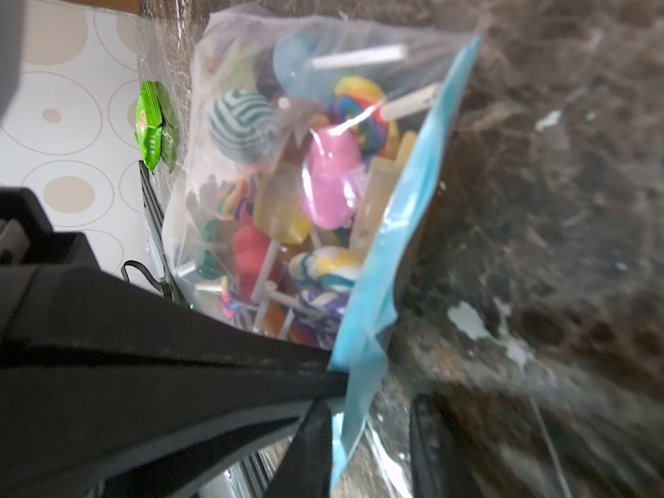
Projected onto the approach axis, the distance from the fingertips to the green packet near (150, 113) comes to 11.1 inches.
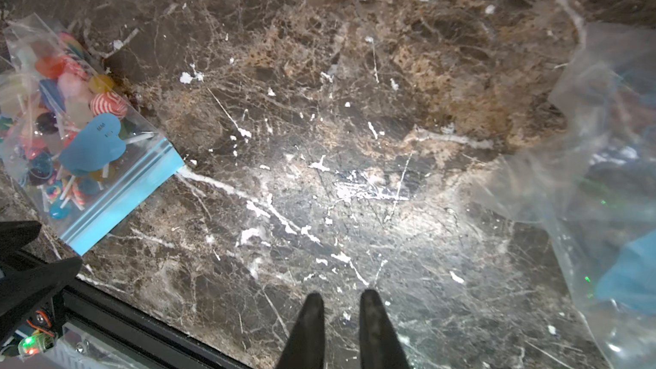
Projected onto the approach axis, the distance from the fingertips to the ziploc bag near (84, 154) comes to 4.9 inches.
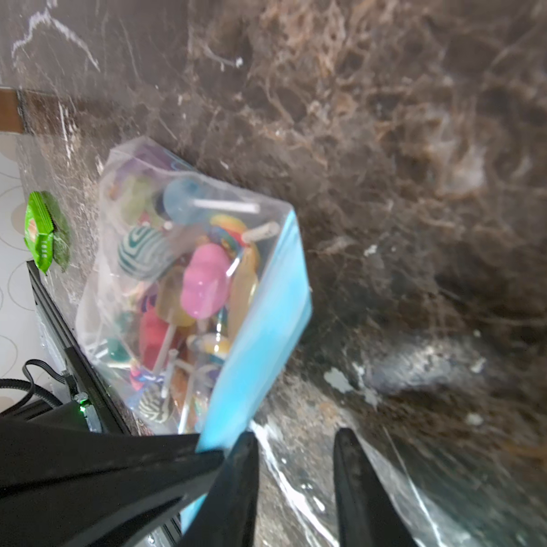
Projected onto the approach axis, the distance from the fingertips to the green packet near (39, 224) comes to 9.8 inches.
